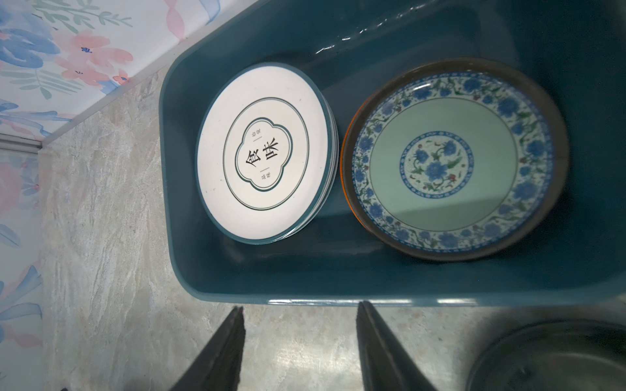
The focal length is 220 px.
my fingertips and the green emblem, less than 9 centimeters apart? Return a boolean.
false

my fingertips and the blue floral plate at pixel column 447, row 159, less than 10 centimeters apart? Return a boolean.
false

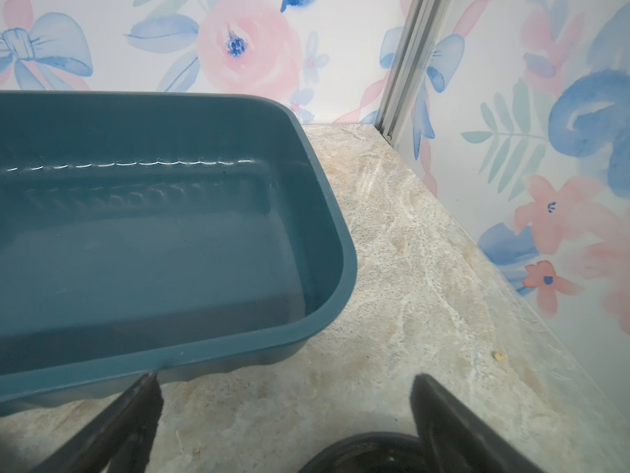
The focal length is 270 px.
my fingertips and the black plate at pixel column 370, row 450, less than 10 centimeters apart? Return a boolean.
true

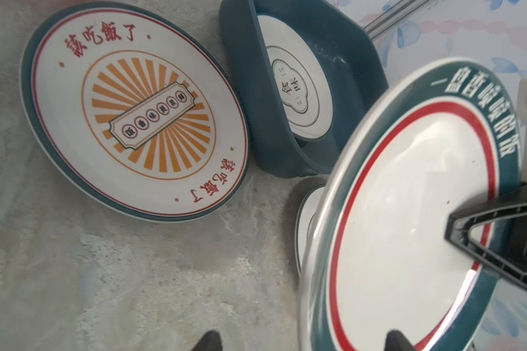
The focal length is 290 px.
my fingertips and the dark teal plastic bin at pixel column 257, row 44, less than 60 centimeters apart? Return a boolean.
true

